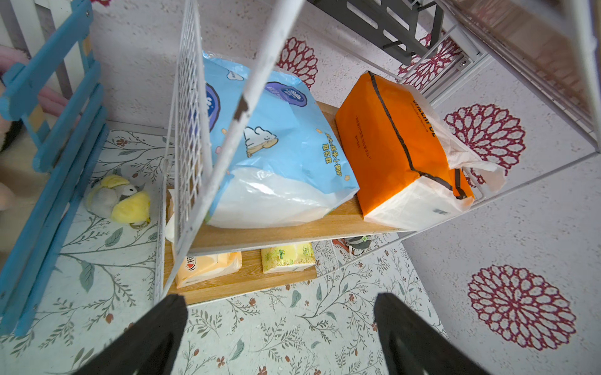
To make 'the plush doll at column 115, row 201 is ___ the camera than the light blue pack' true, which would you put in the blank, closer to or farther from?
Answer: farther from
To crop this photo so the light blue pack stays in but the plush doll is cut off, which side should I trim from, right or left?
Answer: left
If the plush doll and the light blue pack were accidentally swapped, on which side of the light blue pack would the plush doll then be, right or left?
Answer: right
